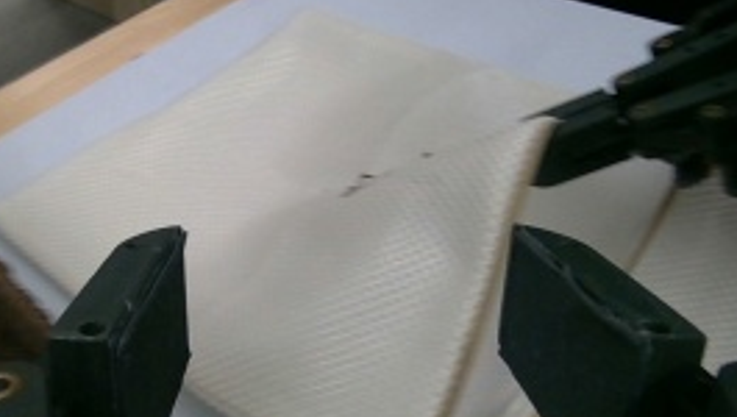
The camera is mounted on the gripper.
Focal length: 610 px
What's the depth to point (568, 321), in cm? Format: JSON
=> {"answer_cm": 9}
need distance point (577, 137) to point (159, 223)
Measure in cm. Format: JSON
=> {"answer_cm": 23}
depth of point (351, 23) relative to point (159, 223), how much more
Measure in cm. Format: JSON
=> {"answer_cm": 15}
Point (577, 137) or point (540, 201): which one is farther away from the camera? Format: JSON
=> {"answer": "point (540, 201)"}
Please compute the straight-line distance between point (568, 321) and point (540, 201). Measure in cm. Format: JSON
=> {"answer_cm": 28}
Distance, point (120, 404) to point (351, 23), in cm? Format: JSON
=> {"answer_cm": 45}
Which sits further from the lens, point (265, 115) or point (120, 404)? Format: JSON
=> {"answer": "point (265, 115)"}
